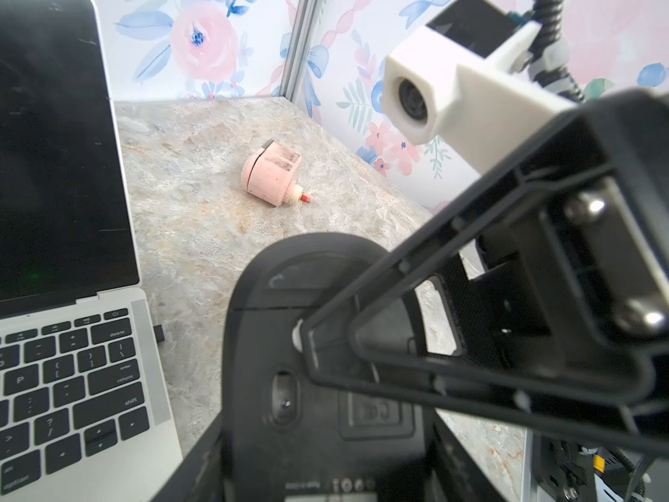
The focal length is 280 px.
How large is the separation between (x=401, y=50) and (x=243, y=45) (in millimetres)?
615

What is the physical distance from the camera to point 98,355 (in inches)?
8.53

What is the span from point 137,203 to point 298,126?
0.403 m

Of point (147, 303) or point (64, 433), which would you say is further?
point (147, 303)

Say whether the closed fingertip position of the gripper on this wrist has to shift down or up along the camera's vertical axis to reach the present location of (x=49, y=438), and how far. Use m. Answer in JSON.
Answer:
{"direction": "down", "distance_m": 0.063}

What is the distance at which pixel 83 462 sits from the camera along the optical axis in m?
0.177

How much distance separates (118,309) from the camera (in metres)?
0.244

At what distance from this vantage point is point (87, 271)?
233mm

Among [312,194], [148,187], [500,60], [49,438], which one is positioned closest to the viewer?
[500,60]

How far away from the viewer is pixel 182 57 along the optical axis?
50.7 centimetres

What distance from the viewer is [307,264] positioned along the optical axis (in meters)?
0.079

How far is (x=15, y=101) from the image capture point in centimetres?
17.3

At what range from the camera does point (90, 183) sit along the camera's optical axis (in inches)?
8.42

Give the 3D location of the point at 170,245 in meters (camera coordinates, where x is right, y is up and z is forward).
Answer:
(-0.187, 0.006, 0.317)

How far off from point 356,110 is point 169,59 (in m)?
0.395

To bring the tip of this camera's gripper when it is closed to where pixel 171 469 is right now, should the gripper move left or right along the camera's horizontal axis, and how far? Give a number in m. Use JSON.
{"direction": "left", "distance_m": 0.112}

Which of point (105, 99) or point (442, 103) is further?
point (105, 99)

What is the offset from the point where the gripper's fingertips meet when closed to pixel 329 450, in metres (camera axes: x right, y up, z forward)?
(0.000, 0.005, -0.025)

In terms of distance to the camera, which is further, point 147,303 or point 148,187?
point 148,187

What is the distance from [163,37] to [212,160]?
22.0cm

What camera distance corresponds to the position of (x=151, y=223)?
0.326m

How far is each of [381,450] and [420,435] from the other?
1.1 centimetres

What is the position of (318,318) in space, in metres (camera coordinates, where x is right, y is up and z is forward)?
(-0.004, -0.017, 0.074)

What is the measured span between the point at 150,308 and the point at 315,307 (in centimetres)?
25.4

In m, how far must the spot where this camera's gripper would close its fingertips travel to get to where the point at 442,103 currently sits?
0.116

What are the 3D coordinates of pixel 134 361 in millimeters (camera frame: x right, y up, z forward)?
(-163, -84, 224)

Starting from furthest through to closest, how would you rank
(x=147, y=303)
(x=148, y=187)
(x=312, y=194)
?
(x=312, y=194)
(x=148, y=187)
(x=147, y=303)
